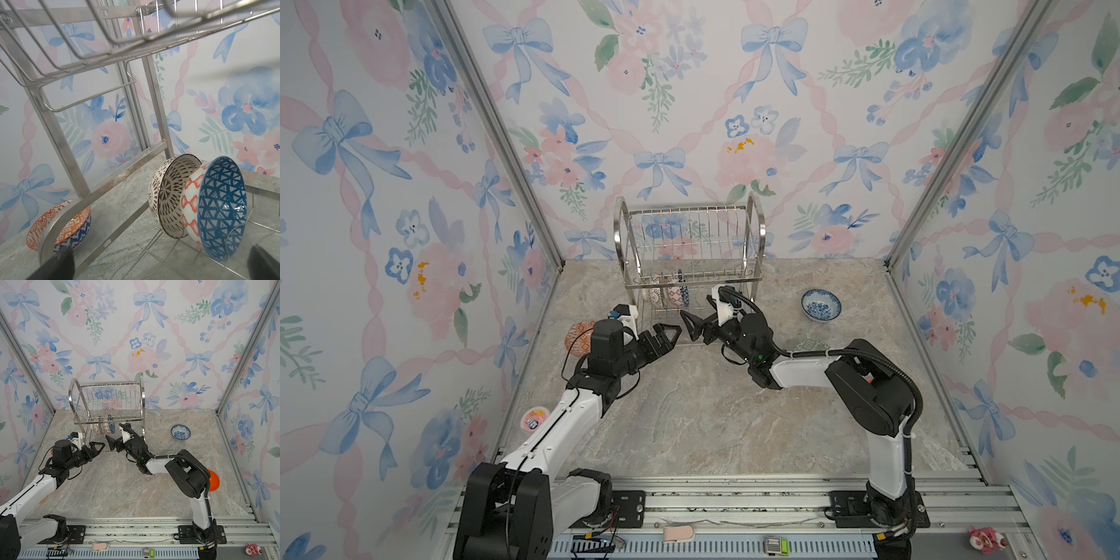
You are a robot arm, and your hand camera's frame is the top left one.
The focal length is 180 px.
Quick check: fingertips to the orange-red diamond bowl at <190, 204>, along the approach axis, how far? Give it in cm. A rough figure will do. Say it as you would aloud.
ten centimetres
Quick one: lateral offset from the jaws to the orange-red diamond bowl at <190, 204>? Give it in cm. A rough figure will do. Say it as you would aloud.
right by three centimetres
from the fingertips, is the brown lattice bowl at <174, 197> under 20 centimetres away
yes
